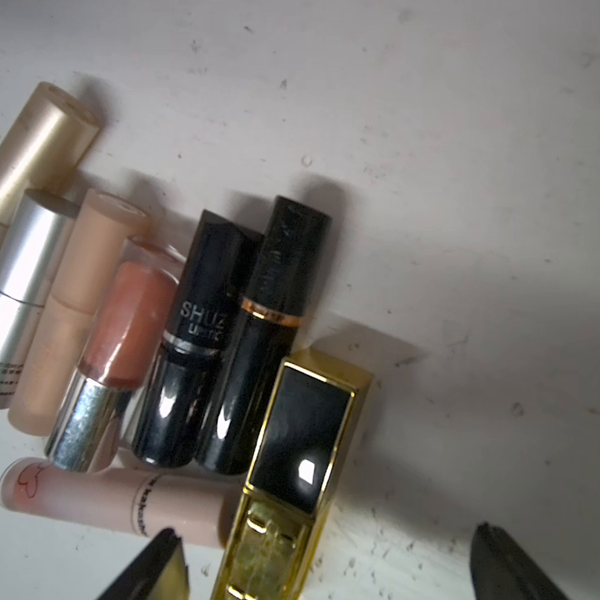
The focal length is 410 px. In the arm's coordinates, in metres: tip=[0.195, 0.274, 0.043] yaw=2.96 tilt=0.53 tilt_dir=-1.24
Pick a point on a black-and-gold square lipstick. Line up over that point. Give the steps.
Black-and-gold square lipstick: at (319, 390)
Spot straight below the gripper: (361, 486)
Error right in the picture: about -0.008 m
Error up in the picture: about 0.032 m
Picture right, in the arm's axes = (cos(yaw), sin(yaw)) = (cos(2.96), sin(2.96)) = (-0.984, 0.181)
Picture up, in the arm's axes = (-sin(yaw), cos(yaw)) = (-0.181, -0.984)
Move = error right * picture right + error up * picture up = -0.008 * (-0.984, 0.181) + 0.032 * (-0.181, -0.984) = (0.002, -0.033) m
New position = tip + move = (0.195, 0.274) + (0.002, -0.033) = (0.197, 0.241) m
Length of the move = sqrt(0.002^2 + (-0.033)^2) = 0.033 m
Lined up to begin with (within 0.02 m)? 0.033 >= 0.02, so no
